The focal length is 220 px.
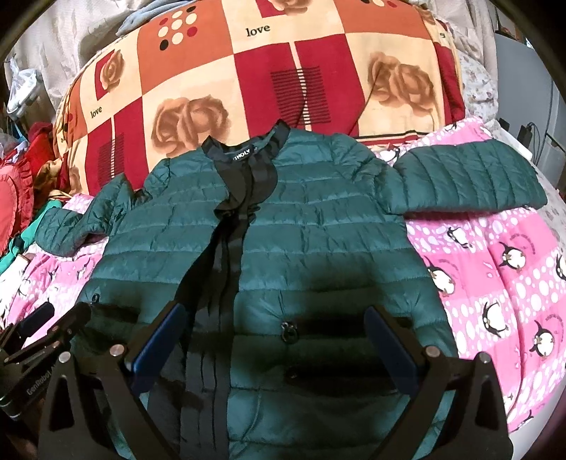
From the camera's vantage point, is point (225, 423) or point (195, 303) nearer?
point (225, 423)

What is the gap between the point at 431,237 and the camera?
25.3cm

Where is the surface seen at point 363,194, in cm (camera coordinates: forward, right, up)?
(27.4, 12.3, 6.5)

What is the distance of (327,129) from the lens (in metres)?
0.385

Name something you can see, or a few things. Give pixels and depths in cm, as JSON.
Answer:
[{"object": "black placket", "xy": [226, 254], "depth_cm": 23.0}]

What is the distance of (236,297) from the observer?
19.2 centimetres

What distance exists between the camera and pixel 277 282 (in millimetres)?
200

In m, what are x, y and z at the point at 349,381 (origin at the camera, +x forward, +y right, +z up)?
(0.130, 0.056, -0.104)

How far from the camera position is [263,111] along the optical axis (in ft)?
1.258

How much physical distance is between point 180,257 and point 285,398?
0.614 feet

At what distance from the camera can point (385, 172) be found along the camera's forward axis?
269 mm

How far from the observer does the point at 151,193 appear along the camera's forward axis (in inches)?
14.98

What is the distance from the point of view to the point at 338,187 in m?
0.299

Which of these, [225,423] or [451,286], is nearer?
[225,423]

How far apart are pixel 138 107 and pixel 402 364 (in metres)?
0.646

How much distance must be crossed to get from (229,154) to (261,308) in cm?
30.7

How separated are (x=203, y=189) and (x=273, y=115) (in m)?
0.208
